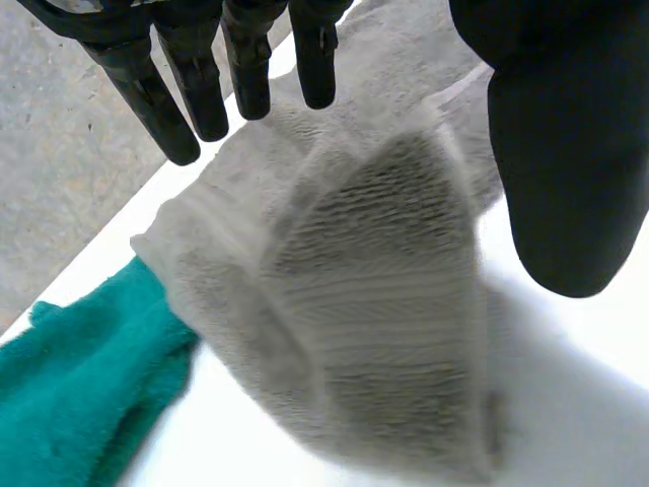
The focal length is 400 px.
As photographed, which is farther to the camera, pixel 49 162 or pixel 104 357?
pixel 49 162

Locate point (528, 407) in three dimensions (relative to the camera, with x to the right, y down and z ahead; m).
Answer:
(0.073, 0.058, 0.143)

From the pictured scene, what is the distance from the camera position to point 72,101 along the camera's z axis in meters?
0.501

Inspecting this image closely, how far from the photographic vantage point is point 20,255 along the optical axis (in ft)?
1.716

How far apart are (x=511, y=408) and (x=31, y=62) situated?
597mm

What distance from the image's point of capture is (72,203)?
0.536m

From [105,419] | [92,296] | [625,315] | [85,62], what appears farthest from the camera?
[85,62]

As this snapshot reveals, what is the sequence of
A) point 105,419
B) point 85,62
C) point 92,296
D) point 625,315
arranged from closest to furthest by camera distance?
1. point 625,315
2. point 105,419
3. point 92,296
4. point 85,62

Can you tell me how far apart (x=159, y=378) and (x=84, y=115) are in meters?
0.447

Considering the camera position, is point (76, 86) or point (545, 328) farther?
point (76, 86)

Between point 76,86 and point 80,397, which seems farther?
point 76,86

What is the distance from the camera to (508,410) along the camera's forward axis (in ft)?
0.474

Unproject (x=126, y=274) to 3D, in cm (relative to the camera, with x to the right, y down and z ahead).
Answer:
(-14.5, 2.0, 28.7)

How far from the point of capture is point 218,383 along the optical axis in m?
0.209

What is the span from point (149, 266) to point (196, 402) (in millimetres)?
111

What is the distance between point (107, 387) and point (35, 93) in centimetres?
45.3

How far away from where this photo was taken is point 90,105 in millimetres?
512

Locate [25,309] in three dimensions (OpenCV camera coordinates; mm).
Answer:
(-414, 87, 545)

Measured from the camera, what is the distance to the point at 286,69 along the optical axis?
19.88 inches

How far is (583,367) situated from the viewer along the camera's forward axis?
143 millimetres

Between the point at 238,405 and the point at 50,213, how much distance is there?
47.9 centimetres

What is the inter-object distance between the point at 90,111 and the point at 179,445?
1.583ft

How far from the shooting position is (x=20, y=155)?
1.608 feet
